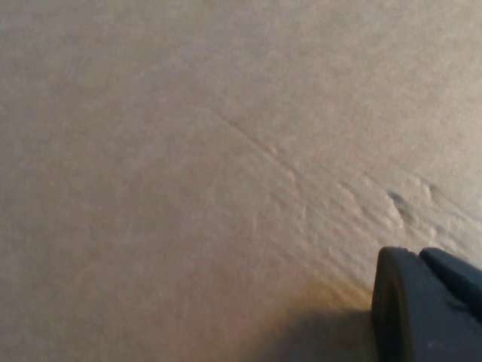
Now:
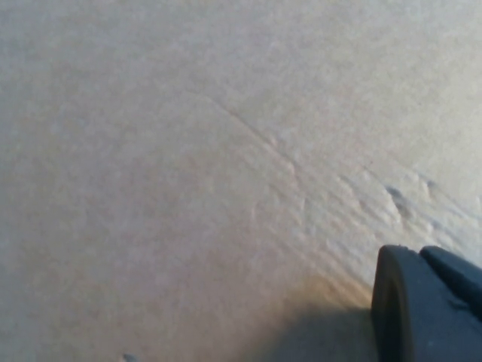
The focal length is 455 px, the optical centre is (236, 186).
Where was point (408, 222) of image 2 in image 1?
[411, 226]
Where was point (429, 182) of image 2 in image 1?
[431, 185]
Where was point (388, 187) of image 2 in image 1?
[389, 192]
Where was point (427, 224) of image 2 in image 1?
[430, 228]
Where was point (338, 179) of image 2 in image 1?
[339, 185]
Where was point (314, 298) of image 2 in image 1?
[318, 306]
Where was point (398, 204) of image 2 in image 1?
[400, 208]
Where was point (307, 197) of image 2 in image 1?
[308, 205]
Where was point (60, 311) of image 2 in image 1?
[66, 326]
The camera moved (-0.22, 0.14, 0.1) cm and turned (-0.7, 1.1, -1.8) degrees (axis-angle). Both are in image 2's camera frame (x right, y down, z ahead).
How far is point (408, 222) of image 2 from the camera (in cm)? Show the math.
Match in image 1: (411, 226)
Lens distortion: small
Corrected for the turn = (411, 226) rotated by (0.7, -1.1, 1.8) degrees = (400, 225)
Parallax in x = 400 - 408 = -8 px, too small to triangulate
Depth ≈ 13.9 cm
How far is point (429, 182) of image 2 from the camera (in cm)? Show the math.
Match in image 1: (431, 185)
Lens distortion: small
Corrected for the turn = (431, 185) rotated by (0.7, -1.1, 1.8) degrees = (421, 185)
Parallax in x = 421 - 429 = -8 px, too small to triangulate
Depth ≈ 14.9 cm
